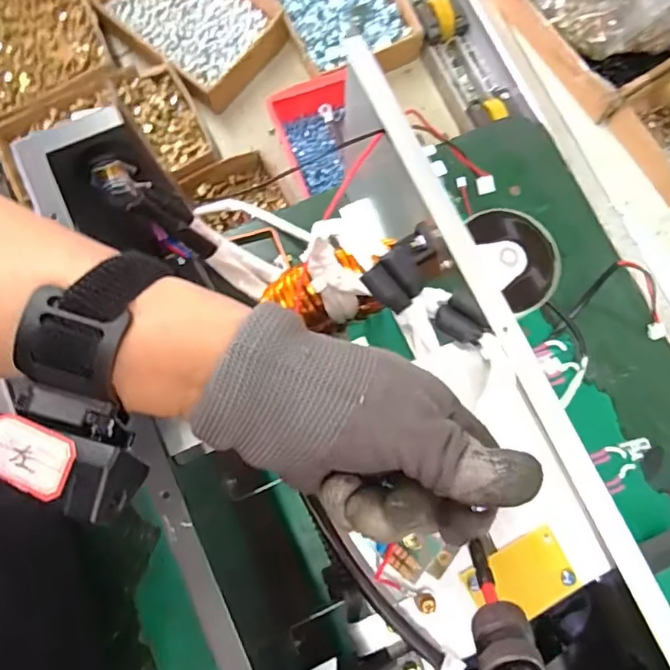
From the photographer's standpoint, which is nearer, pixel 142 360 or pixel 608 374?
pixel 142 360

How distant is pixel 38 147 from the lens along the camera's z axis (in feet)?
1.060

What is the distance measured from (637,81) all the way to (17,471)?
620 millimetres

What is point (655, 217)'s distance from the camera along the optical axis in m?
0.559

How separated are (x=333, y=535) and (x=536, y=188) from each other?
43.2 cm

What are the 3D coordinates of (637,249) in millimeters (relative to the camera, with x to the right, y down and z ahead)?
(324, -91, 556)

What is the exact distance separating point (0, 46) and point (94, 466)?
0.710 meters

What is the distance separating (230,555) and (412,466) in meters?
0.299

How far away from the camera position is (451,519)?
21.5cm

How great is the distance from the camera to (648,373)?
0.517 meters

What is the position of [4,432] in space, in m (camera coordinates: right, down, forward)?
(-0.127, 0.038, 0.222)

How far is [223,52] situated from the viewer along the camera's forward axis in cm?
69.6

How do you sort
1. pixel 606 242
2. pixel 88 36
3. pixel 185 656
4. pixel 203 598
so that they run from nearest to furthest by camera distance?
pixel 203 598, pixel 185 656, pixel 606 242, pixel 88 36

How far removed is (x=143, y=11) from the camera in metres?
0.703

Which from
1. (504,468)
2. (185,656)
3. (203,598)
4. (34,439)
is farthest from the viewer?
(185,656)

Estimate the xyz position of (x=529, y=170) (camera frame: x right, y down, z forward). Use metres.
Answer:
(0.208, -0.174, 0.564)

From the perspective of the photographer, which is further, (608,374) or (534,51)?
(534,51)

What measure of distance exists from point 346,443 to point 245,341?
0.054m

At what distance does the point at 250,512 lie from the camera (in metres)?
0.459

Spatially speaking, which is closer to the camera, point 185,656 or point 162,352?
point 162,352

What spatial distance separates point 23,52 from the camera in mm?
704

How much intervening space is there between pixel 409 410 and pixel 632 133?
1.760ft

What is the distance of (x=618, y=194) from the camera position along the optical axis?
56.7 centimetres
